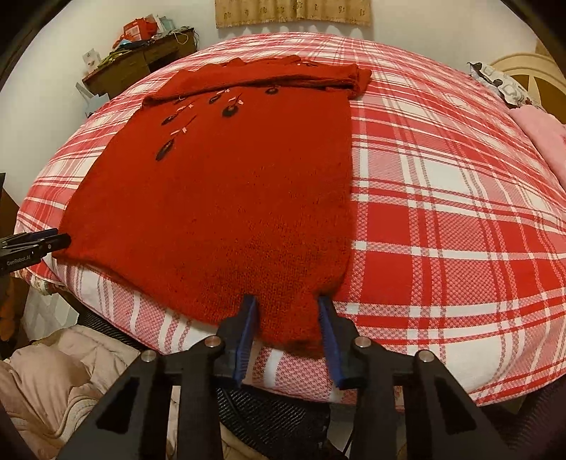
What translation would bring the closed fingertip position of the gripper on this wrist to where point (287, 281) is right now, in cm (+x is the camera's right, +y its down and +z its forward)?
(0.0, -1.6, -1.0)

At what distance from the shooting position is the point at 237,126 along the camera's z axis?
202mm

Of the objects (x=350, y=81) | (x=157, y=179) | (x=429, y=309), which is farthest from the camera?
(x=350, y=81)

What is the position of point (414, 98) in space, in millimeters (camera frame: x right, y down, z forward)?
(226, -254, 265)

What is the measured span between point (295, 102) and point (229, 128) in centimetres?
9.4

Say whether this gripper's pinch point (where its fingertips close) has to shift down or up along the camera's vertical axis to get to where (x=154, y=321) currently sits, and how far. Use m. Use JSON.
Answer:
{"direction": "down", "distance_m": 0.021}

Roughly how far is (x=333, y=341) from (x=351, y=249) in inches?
2.57

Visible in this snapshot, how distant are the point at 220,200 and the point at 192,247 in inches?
1.58

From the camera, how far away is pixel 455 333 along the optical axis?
9.2cm

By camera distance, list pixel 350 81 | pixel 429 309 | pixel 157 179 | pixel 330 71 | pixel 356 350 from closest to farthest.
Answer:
pixel 356 350 → pixel 429 309 → pixel 157 179 → pixel 350 81 → pixel 330 71

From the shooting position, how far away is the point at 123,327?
5.43 inches

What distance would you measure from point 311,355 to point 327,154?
0.150 m

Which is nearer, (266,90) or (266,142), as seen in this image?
(266,142)

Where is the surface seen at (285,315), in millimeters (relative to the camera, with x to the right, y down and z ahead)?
(0, 38, 112)

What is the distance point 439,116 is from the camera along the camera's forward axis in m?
0.231

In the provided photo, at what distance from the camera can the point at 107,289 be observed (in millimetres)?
149

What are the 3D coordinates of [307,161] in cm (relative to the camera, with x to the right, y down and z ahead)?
(1.8, -6.6, 16.5)

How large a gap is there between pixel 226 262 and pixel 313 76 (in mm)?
297

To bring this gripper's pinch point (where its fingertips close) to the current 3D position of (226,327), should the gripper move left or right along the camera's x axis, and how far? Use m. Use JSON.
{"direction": "left", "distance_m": 0.027}

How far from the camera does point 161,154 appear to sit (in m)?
0.196

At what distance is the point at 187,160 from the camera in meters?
0.182

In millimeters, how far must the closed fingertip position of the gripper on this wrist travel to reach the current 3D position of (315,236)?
44

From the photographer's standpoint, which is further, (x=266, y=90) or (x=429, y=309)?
(x=266, y=90)

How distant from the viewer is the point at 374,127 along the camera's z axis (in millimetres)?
198

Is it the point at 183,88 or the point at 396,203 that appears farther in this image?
the point at 183,88

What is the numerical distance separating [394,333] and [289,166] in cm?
13.9

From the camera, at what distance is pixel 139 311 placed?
0.453ft
